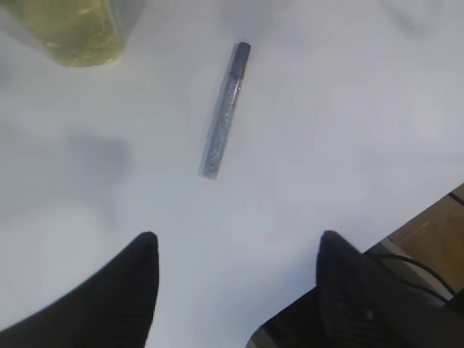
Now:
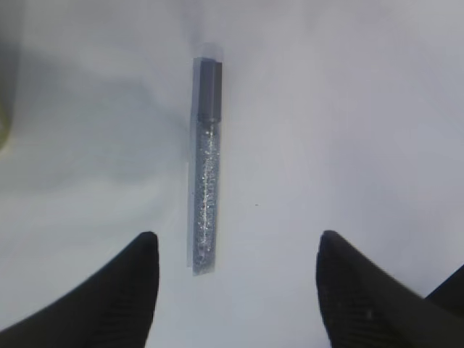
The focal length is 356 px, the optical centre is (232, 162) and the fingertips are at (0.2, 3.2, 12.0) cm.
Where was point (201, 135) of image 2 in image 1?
[230, 82]
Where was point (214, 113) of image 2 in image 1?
[241, 71]
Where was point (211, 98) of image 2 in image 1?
[241, 62]
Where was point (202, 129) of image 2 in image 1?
[232, 79]
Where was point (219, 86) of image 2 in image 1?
[246, 58]
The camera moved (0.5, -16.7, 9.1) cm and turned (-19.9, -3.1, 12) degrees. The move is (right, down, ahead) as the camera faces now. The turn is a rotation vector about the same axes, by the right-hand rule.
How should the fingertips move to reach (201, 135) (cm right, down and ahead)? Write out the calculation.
Same point in image 1: (230, 82)
Lens distortion: small
Corrected for the turn = (230, 82) rotated by (19.9, 3.1, -12) degrees = (217, -64)
Parallax in y = -64 − 135 = -199 px
Pixels from centre = -64 − 162 = -226 px
Depth = (focal length × move down − pixels from centre × move ahead) / parallax = (356 × (-16.7) − (-226) × 9.1) / (-199) = (-5945.2 − (-2056.6)) / (-199) = -3888.6 / (-199) = 19.5 cm
Right of the camera = (x − centre x) × depth / focal length = (201 − 232) × 19.5 / 356 = -1.7 cm
Down from the camera = (y − centre y) × depth / focal length = (135 − 162) × 19.5 / 356 = -1.5 cm
Offset = (right, down, depth) − fingertips = (-1.7, -1.5, 19.5) − (0.2, 3.2, 12.0) = (-1.9, -4.7, 7.5) cm
Would the fingertips close on that exact spot? no
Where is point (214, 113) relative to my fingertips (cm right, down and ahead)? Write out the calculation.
Same point in image 1: (241, 71)
Lens distortion: small
Corrected for the turn = (241, 71) rotated by (19.9, 3.1, -12) degrees = (227, -82)
Parallax in y = -82 − 113 = -195 px
Pixels from centre = -82 − 162 = -244 px
Depth = (focal length × move down − pixels from centre × move ahead) / parallax = (356 × (-16.7) − (-244) × 9.1) / (-195) = (-5945.2 − (-2220.4)) / (-195) = -3724.8 / (-195) = 19.1 cm
Right of the camera = (x − centre x) × depth / focal length = (214 − 232) × 19.1 / 356 = -1.0 cm
Down from the camera = (y − centre y) × depth / focal length = (113 − 162) × 19.1 / 356 = -2.6 cm
Offset = (right, down, depth) − fingertips = (-1.0, -2.6, 19.1) − (0.2, 3.2, 12.0) = (-1.2, -5.8, 7.1) cm
Would the fingertips close on that exact spot? no
